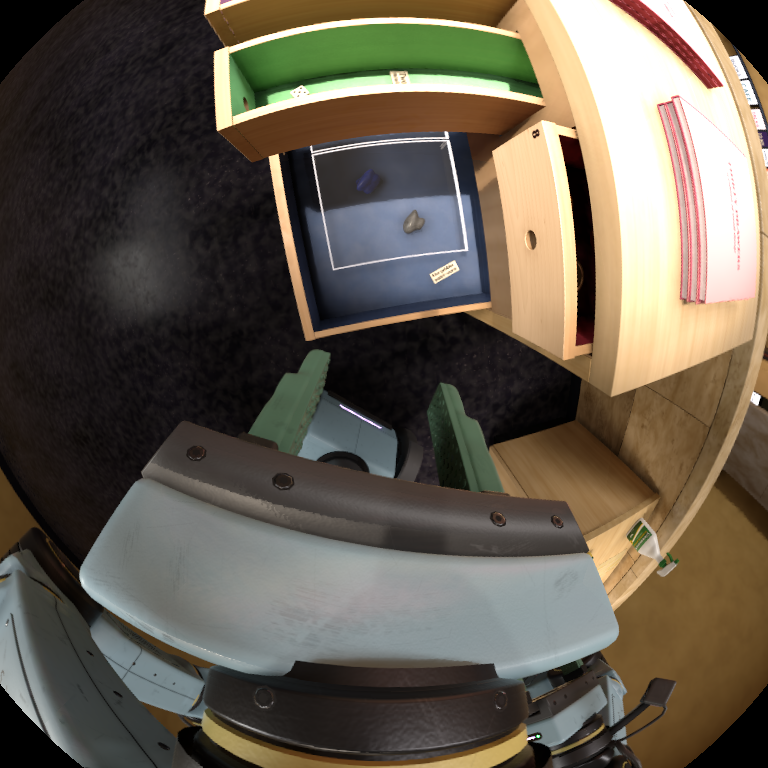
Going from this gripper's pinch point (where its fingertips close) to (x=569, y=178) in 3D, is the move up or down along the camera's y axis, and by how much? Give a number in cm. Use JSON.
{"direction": "up", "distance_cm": 26.7}

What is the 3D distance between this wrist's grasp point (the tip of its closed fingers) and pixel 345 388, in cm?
109.2

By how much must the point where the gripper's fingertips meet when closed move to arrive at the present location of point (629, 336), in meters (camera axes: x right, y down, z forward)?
(0.233, -0.045, 0.054)

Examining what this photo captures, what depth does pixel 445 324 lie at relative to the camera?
116.6cm

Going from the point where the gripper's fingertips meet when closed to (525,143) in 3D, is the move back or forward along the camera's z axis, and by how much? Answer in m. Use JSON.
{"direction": "forward", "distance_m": 0.042}

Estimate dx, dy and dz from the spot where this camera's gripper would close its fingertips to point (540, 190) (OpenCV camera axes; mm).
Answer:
(149, -182, 55)

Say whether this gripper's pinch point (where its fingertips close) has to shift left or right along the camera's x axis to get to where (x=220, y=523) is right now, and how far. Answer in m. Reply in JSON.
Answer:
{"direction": "left", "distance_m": 0.027}

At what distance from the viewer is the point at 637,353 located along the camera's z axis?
216 mm

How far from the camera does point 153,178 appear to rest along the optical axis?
29.44 inches

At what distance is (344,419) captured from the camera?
101.3 cm

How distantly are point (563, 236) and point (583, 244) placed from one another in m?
0.15

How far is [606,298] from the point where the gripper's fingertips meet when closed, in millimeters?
232

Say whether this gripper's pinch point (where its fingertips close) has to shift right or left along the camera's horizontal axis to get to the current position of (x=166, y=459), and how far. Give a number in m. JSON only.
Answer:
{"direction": "left", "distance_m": 0.045}

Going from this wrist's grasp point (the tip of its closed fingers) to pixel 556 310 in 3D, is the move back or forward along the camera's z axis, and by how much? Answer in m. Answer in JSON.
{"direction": "forward", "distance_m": 0.094}

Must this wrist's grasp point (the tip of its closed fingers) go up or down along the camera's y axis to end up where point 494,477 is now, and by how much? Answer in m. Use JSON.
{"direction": "down", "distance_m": 0.033}

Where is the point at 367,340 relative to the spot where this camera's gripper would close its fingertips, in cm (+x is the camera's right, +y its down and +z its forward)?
(-6.4, -17.3, 100.7)

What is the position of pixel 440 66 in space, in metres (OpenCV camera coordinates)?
(0.073, -0.411, 0.214)

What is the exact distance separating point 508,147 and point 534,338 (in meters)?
0.22

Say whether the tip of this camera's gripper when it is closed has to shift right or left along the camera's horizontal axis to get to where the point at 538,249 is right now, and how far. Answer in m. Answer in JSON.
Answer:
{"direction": "right", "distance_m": 0.157}
